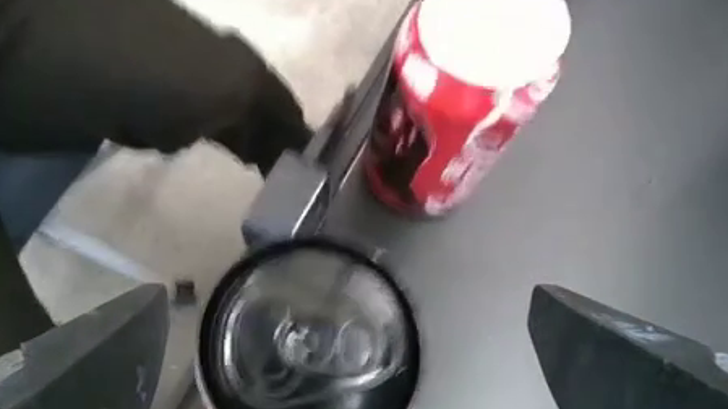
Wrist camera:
Input: How far do I need to slide sideways to line up with the red can at pixel (462, 86)? No need to be exact. Don't use digits.
Output: five centimetres right
Input: How much further along its pointing direction must the tool tip go to reach the level of the red can at pixel (462, 86)? No need to be exact. Don't use digits.
Output: ten centimetres
Input: gripper axis vs the dark-topped can at pixel (308, 349): inside 4 centimetres?
Output: yes
Input: vertical offset of the red can at pixel (462, 86) from the tool axis in the end effector's frame? No need to be exact. Don't use digits.
Output: three centimetres up
